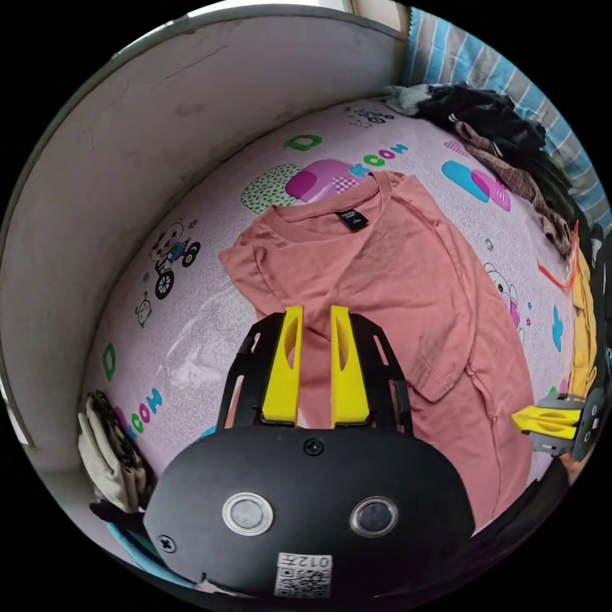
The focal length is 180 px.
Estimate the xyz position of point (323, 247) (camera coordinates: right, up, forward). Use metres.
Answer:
(0.018, 0.074, 0.199)

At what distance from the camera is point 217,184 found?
28.1 centimetres

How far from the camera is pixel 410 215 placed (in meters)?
0.190

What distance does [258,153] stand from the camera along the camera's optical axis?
0.948 feet

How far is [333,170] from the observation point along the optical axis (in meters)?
0.240

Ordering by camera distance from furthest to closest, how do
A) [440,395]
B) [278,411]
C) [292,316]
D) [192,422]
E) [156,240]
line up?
[156,240] > [192,422] > [440,395] > [292,316] > [278,411]

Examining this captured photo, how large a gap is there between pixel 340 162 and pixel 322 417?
376 mm

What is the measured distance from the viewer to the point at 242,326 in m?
0.200

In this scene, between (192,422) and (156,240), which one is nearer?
(192,422)

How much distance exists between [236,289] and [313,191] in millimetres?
180

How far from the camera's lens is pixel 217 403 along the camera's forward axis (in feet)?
0.608

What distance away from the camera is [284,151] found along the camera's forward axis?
0.277 metres

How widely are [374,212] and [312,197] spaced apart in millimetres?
92

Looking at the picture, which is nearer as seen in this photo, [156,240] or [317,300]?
[317,300]

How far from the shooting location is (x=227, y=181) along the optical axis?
0.908 feet

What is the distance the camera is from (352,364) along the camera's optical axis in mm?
80

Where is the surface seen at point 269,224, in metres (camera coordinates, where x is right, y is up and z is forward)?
(-0.050, 0.113, 0.214)

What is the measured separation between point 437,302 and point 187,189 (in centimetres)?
50.0

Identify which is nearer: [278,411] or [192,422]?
[278,411]

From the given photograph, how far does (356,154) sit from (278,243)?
0.244 metres

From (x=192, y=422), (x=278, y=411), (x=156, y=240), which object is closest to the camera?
(x=278, y=411)

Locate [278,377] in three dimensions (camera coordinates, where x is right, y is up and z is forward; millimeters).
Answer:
(-13, -29, 75)

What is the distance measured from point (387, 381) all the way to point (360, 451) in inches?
1.42
